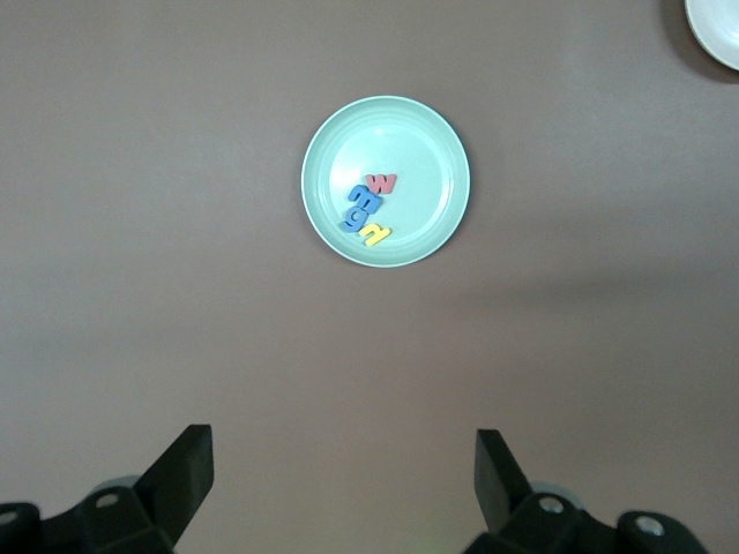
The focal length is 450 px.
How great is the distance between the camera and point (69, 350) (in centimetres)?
62.8

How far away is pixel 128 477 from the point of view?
0.665m

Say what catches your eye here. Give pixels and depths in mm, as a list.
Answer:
- green plate (422,162): 539 mm

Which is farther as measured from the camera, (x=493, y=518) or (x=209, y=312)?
(x=209, y=312)

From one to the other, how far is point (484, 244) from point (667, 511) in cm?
45.9

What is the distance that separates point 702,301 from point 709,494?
0.901 ft

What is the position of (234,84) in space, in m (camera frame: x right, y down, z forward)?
(-0.168, -0.240, 0.542)

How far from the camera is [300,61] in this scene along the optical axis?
532 mm

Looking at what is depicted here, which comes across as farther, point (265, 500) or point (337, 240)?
point (265, 500)

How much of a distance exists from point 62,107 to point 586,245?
2.229 feet

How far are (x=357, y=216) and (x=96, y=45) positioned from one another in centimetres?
38.3

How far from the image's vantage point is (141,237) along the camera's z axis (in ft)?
1.930

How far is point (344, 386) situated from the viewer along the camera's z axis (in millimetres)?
611

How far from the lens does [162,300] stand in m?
0.604

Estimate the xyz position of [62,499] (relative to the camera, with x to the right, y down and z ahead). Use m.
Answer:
(-0.476, 0.333, 0.681)

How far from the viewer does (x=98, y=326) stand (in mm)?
618

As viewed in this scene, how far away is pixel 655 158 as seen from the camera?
0.527m

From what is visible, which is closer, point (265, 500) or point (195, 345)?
point (195, 345)
